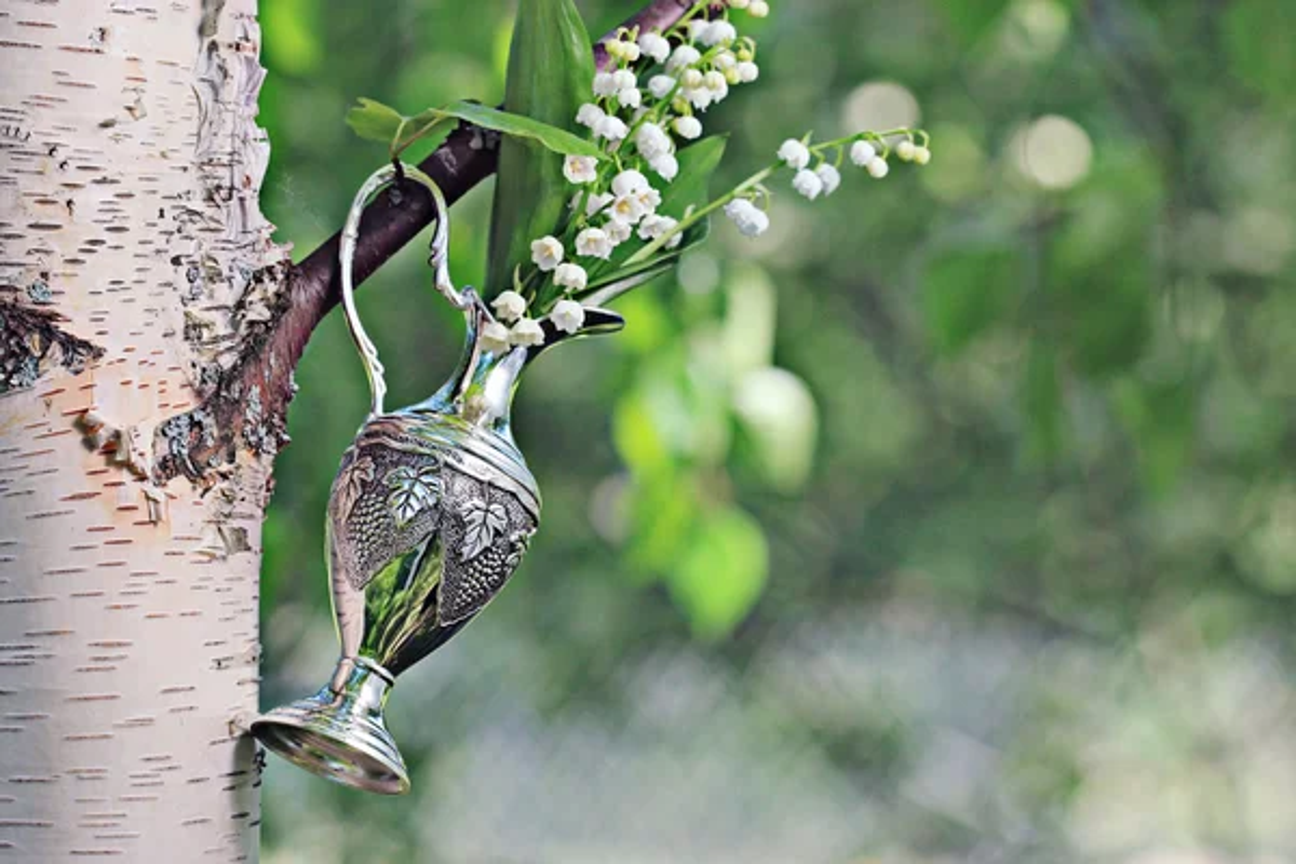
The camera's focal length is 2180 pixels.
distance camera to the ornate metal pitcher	46.5 cm
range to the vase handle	48.3 cm
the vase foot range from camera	45.6 cm
